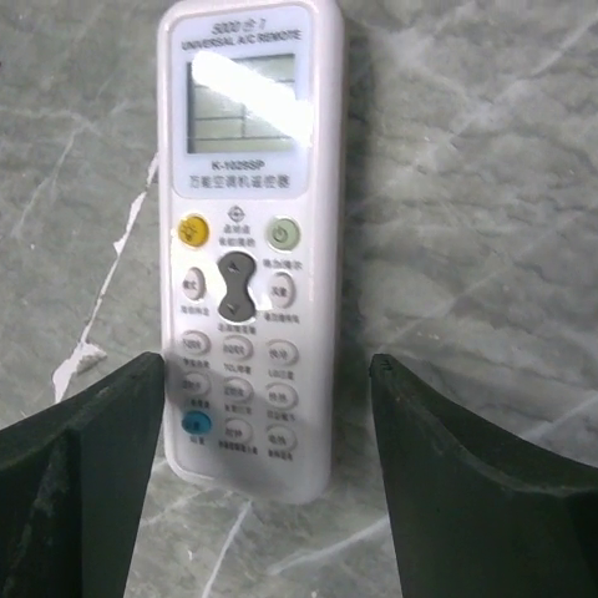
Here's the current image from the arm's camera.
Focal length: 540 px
**How much reach is still needed along the approach axis to get level with the white remote control near (251,52)? [mm] Tell me briefly.**
48 mm in the pointing direction.

**How far to the left or right of where the gripper is pointing is the white remote control near (251,52)? [mm] Tell me briefly.**
3 mm left or so.

